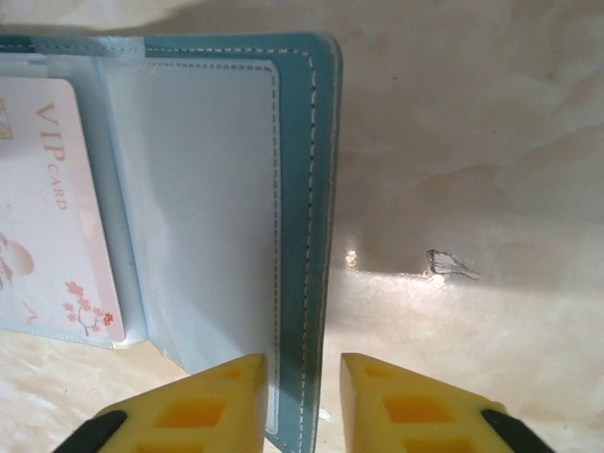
Question: Estimate depth: the marbled table at [472, 142]. In centimeters, please.
Answer: 9.4 cm

Question: what is distance of the spot at [406, 101] to the camera
In centimeters, please.
Answer: 9.3 cm

Question: Estimate how far the spot at [471, 411] lies from the marbled table at [472, 142] in the physical scene. In centimeters, please.
Answer: 6.3 cm

